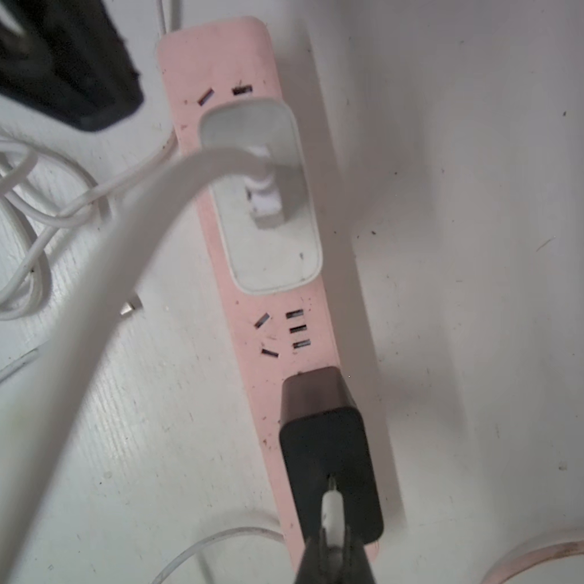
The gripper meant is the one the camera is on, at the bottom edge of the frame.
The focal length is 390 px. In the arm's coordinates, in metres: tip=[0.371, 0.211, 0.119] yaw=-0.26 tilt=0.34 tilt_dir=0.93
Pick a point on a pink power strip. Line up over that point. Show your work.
Pink power strip: at (218, 65)
Where the gripper would land: (320, 491)
Offset right in the picture ≈ -0.036 m
Offset up in the picture ≈ 0.139 m
Picture right, in the arm's axes = (cos(yaw), sin(yaw)) = (cos(-0.26), sin(-0.26)) = (0.966, -0.257)
Picture up, in the arm's axes = (-sin(yaw), cos(yaw)) = (0.257, 0.966)
Move = offset right * picture right + offset up * picture up = -0.036 * (0.966, -0.257) + 0.139 * (0.257, 0.966) = (0.001, 0.144) m
Goal = tip + move = (0.371, 0.211) + (0.001, 0.144) = (0.372, 0.355) m
Length of the move = sqrt(0.001^2 + 0.144^2) = 0.144 m
Already lined up (within 0.02 m)? 0.144 >= 0.02, so no
